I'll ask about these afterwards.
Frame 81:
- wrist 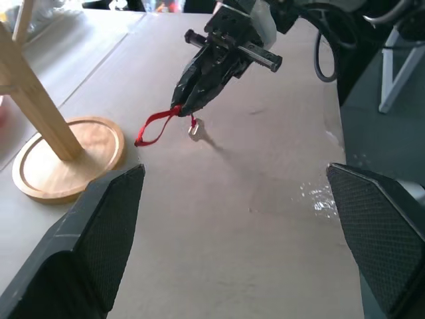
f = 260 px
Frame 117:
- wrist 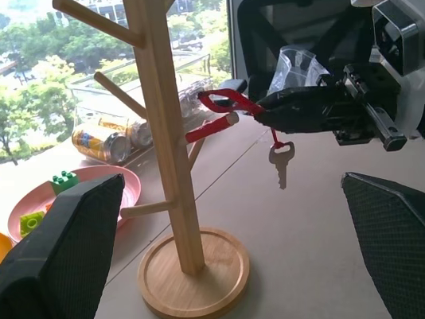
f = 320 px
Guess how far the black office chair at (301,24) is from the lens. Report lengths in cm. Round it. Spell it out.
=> One hundred ten centimetres.
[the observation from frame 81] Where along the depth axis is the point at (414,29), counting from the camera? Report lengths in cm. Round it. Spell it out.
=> Thirty-one centimetres.
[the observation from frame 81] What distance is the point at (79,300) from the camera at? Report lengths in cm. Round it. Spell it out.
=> Six centimetres.
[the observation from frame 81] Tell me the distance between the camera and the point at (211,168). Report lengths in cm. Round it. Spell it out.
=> Thirty centimetres.
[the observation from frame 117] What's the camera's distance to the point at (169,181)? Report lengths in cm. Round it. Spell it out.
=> Thirty centimetres.
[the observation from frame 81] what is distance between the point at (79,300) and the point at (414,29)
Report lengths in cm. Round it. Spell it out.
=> Forty-one centimetres.
